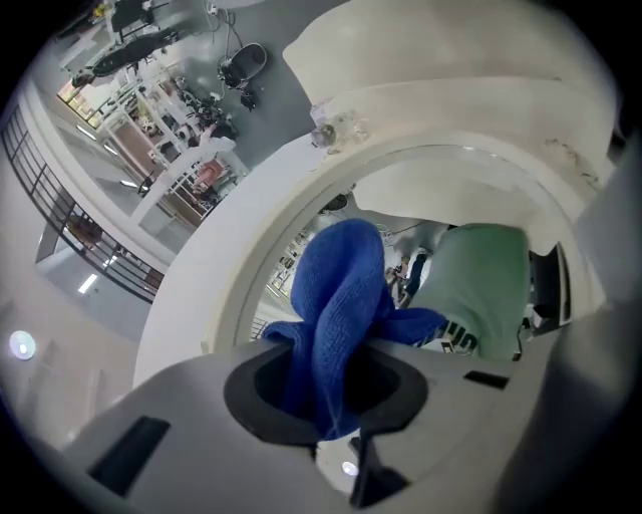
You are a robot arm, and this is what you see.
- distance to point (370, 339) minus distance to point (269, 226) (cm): -18
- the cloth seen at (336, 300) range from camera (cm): 9
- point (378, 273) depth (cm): 9
